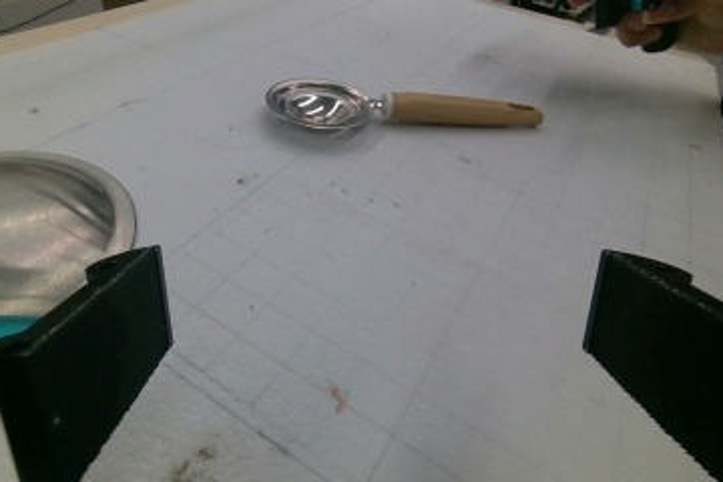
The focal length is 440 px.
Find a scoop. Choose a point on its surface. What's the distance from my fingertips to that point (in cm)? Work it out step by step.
Where the fingertips would meet: pixel (370, 270), depth ≈ 11.4 cm
Scoop: pixel (320, 105), depth ≈ 30.8 cm
Forward = object depth - fingertip depth = 30.8 - 11.4 = 19.4 cm
Right of the fingertips ≈ -1.9 cm
Down from the fingertips ≈ -10.3 cm
Distance = √(forward² + right² + down²) = √(19.4² + (-1.9)² + (-10.3)²) = 22.0 cm
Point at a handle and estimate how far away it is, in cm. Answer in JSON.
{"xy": [416, 107], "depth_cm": 30.6}
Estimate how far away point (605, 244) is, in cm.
24.4
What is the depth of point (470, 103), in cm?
31.2
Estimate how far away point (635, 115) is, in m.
0.371
